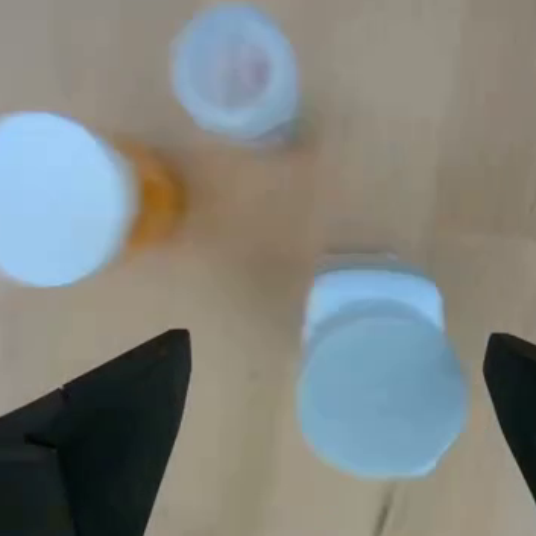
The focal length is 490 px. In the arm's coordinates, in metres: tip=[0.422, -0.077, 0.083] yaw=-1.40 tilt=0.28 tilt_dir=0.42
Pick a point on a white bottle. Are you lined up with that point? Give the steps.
White bottle: at (383, 404)
Spot straight below the gripper: (339, 359)
Error right in the picture ≈ 0.010 m
Error up in the picture ≈ -0.011 m
Picture right, in the arm's axes = (cos(yaw), sin(yaw)) = (cos(-1.40), sin(-1.40)) = (0.170, -0.985)
Picture up, in the arm's axes = (-sin(yaw), cos(yaw)) = (0.985, 0.170)
Move = error right × picture right + error up × picture up = 0.010 × (0.170, -0.985) + (-0.011) × (0.985, 0.170) = (-0.009, -0.012) m
Target = tip + move = (0.422, -0.077) + (-0.009, -0.012) = (0.413, -0.089) m
Distance to move = √((-0.009)² + (-0.012)²) = 0.015 m
Lined up (within 0.02 m)? 0.015 < 0.02, so yes
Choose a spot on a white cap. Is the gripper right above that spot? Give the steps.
White cap: at (44, 187)
Spot straight below the gripper: (339, 359)
Error right in the picture ≈ -0.075 m
Error up in the picture ≈ 0.039 m
Picture right, in the arm's axes = (cos(yaw), sin(yaw)) = (cos(-1.40), sin(-1.40)) = (0.170, -0.985)
Picture up, in the arm's axes = (-sin(yaw), cos(yaw)) = (0.985, 0.170)
Move = error right × picture right + error up × picture up = -0.075 × (0.170, -0.985) + 0.039 × (0.985, 0.170) = (0.026, 0.081) m
Target = tip + move = (0.422, -0.077) + (0.026, 0.081) = (0.448, 0.004) m
Distance to move = √(0.026² + 0.081²) = 0.085 m
Lined up (within 0.02 m)? 0.085 ≥ 0.02, so no
